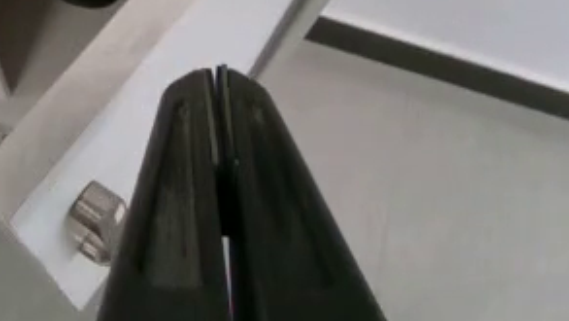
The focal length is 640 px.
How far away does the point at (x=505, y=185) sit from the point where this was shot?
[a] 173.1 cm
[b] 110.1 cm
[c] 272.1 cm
b
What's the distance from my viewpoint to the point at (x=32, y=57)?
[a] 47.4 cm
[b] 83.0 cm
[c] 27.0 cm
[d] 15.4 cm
b
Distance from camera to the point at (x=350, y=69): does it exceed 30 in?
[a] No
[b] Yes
b
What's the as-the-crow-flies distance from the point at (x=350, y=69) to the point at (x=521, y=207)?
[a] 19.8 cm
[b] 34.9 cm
b
